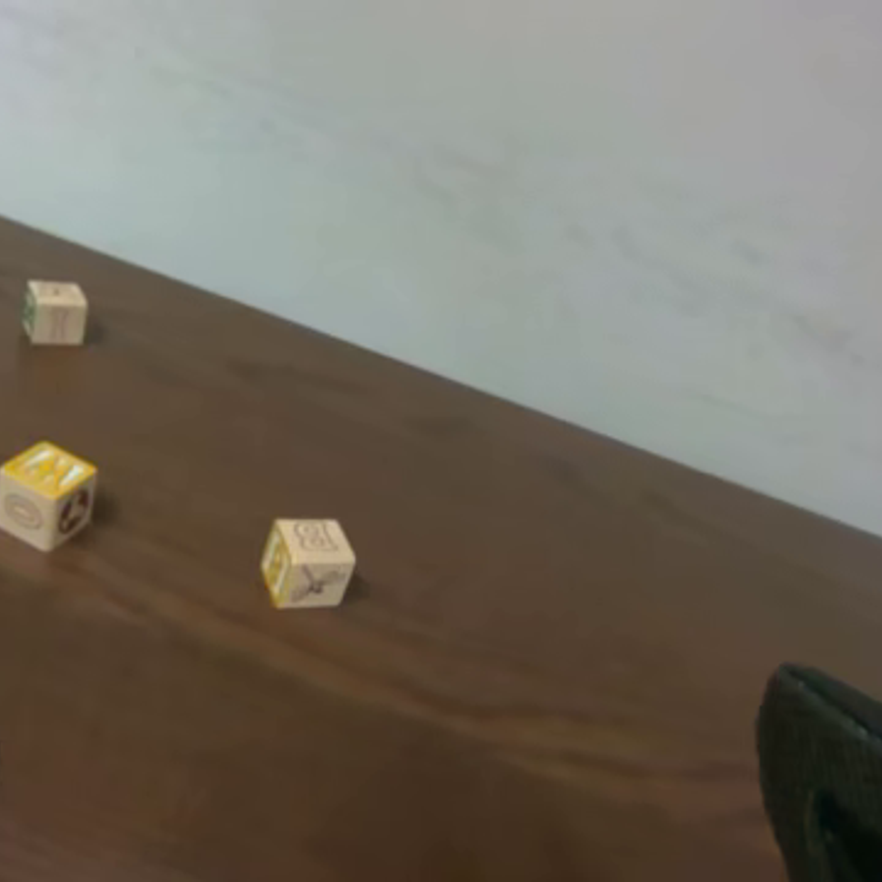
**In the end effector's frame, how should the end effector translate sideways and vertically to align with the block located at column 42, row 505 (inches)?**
left by 5.3, down by 3.6

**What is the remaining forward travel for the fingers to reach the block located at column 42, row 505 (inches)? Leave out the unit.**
8.5

